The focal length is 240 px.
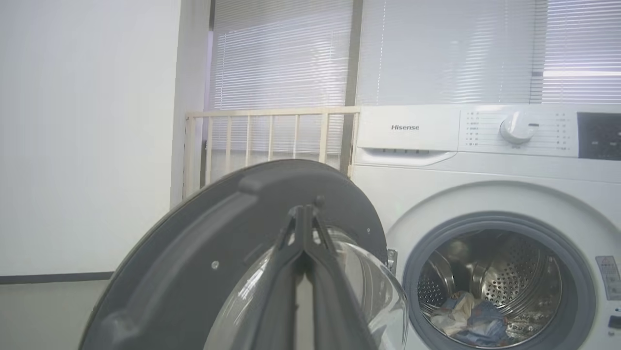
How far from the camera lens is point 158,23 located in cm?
111.5

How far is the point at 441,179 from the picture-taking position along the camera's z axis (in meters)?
0.433

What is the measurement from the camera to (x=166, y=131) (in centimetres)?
120.7

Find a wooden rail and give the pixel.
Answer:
(271, 112)

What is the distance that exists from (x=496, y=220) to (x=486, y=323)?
0.282m

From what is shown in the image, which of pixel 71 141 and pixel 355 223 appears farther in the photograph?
pixel 71 141

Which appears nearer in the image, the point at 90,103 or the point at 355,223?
the point at 355,223

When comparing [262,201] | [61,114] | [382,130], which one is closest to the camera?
[262,201]

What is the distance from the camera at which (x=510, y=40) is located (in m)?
0.972

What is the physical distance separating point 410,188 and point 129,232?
54.42 inches

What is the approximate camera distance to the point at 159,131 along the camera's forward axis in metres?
1.192

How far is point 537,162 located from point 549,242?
13.9 centimetres

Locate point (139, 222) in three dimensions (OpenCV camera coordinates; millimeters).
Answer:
(-888, 281, 1213)

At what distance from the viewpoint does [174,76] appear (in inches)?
46.61

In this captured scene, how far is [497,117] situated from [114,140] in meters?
1.461

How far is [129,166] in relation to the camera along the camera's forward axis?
115.8 cm

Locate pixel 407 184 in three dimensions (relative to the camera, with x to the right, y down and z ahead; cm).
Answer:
(18.7, 3.0, 45.3)

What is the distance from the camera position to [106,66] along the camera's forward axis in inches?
41.53
